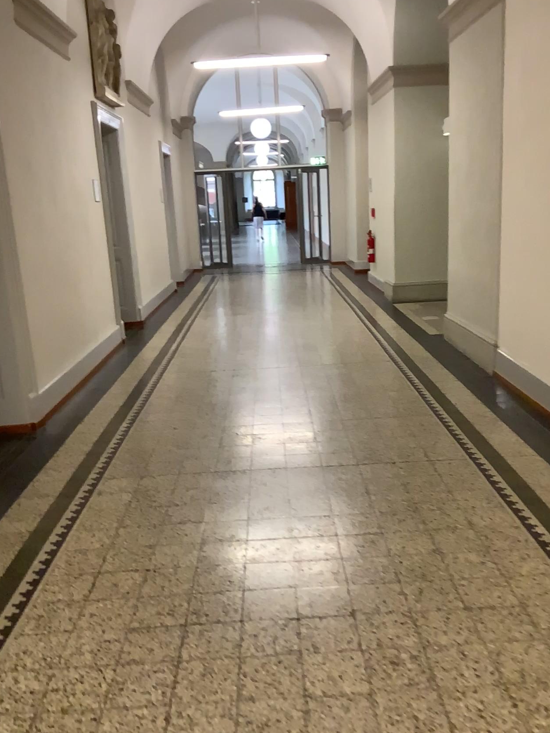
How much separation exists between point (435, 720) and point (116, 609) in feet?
4.01

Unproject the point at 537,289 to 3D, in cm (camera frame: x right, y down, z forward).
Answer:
(170, -49, 450)

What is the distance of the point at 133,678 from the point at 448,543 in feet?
4.64

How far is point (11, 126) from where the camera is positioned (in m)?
4.73

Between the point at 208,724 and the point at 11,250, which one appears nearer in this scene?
the point at 208,724

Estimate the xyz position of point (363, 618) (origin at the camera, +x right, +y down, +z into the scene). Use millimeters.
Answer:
(312, 889, 2477)

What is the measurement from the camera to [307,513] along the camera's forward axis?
3.33m

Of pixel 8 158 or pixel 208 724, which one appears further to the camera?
pixel 8 158

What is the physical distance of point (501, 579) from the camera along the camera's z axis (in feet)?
8.76

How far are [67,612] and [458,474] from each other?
2061mm

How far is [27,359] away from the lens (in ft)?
15.7

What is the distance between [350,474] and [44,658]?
6.15 ft

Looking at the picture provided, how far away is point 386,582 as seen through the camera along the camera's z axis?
8.86ft

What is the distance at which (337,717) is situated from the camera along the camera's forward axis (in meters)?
2.03

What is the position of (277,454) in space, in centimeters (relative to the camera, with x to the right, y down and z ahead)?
(2, 51, 411)

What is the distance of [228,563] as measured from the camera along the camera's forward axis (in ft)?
9.55

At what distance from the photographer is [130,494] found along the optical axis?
3.65 m

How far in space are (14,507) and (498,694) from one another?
2.47 metres

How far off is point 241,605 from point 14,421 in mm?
2733

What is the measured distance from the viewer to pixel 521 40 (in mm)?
4285
